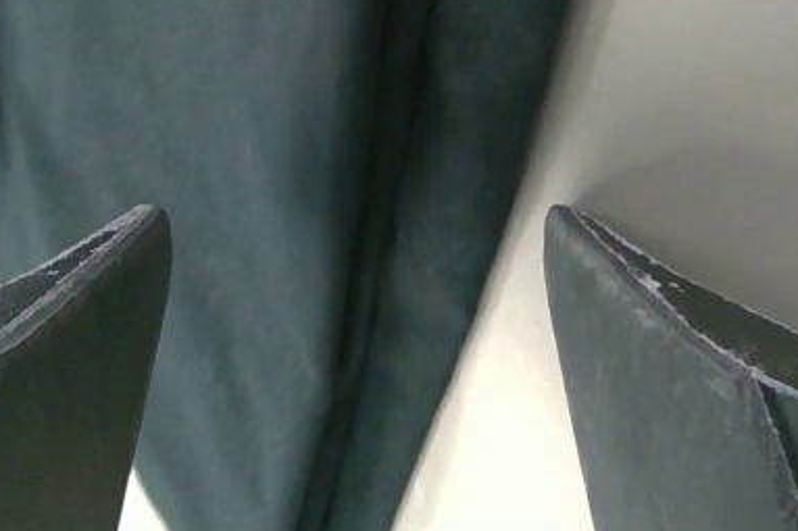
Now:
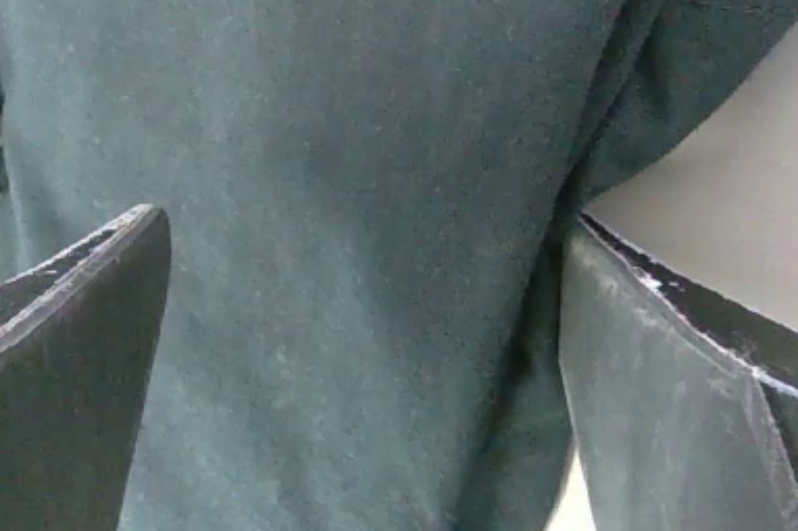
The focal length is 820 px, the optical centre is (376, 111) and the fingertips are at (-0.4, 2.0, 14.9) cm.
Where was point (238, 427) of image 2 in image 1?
[184, 321]
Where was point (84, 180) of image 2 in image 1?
[72, 123]
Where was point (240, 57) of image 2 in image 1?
[173, 4]
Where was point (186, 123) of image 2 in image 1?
[142, 66]
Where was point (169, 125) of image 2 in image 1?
[130, 69]
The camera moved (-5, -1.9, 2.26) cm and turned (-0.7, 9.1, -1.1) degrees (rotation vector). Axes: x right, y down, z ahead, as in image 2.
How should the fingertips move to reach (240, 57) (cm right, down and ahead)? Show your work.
In image 1: (173, 4)
Lens distortion: small
Corrected for the turn = (173, 4) rotated by (0.7, -9.1, 1.1) degrees = (30, -18)
Disparity in x = 30 - 240 = -210 px
Pixels from centre = 30 - 376 = -346 px
Depth = (focal length · move right - pixels from centre · move ahead) / disparity = (820 · (-5) - (-346) · 2.26) / (-210) = (-4100 - (-781.96)) / (-210) = -3318.04 / (-210) = 15.8 cm
Right of the camera = (x - centre x) · depth / focal length = (240 - 376) · 15.8 / 820 = -2.6 cm
Down from the camera = (y - centre y) · depth / focal length = (57 - 111) · 15.8 / 820 = -1.0 cm
Offset = (right, down, depth) - fingertips = (-2.6, -1.0, 15.8) - (-0.4, 2.0, 14.9) = (-2.2, -3.0, 0.9) cm
Would the fingertips close on that exact spot? no
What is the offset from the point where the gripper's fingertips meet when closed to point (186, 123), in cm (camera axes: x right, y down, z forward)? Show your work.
In image 1: (142, 66)
Lens distortion: small
Corrected for the turn = (142, 66) rotated by (0.7, -9.1, 1.1) degrees = (-6, 47)
Disparity in x = -6 - 186 = -192 px
Pixels from centre = -6 - 376 = -382 px
Depth = (focal length · move right - pixels from centre · move ahead) / disparity = (820 · (-5) - (-382) · 2.26) / (-192) = (-4100 - (-863.32)) / (-192) = -3236.68 / (-192) = 16.9 cm
Right of the camera = (x - centre x) · depth / focal length = (186 - 376) · 16.9 / 820 = -3.9 cm
Down from the camera = (y - centre y) · depth / focal length = (123 - 111) · 16.9 / 820 = 0.2 cm
Offset = (right, down, depth) - fingertips = (-3.9, 0.2, 16.9) - (-0.4, 2.0, 14.9) = (-3.5, -1.8, 2.0) cm
Would the fingertips close on that exact spot? no
